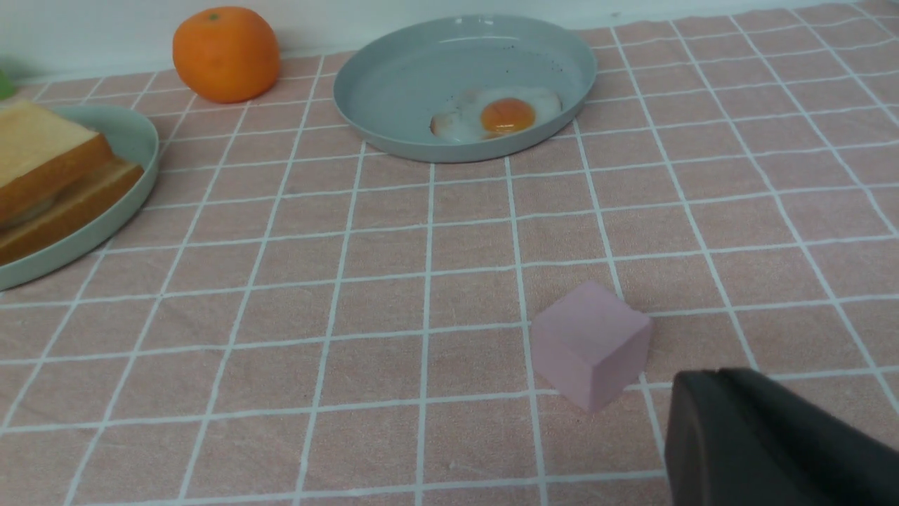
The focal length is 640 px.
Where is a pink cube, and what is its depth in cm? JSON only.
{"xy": [590, 344], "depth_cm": 25.0}
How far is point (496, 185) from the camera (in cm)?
38.9
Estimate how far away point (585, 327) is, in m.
0.26
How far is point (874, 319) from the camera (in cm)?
28.8
